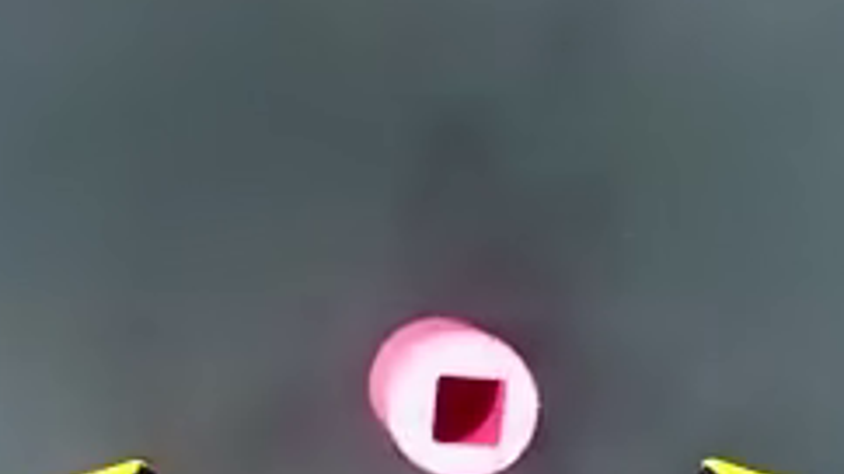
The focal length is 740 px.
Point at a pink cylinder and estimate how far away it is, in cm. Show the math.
Location: (451, 388)
Opposite edges: (419, 464), (485, 333)
Size in pixels = sqrt((485 - 419)^2 + (464 - 333)^2) = 147 px
Real size: about 3.4 cm
Distance = focal length * real size / size in pixels = 740 * 3.4 / 147 = 17.1 cm
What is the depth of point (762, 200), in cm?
23.6
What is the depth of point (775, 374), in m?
0.23
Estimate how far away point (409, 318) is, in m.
0.22
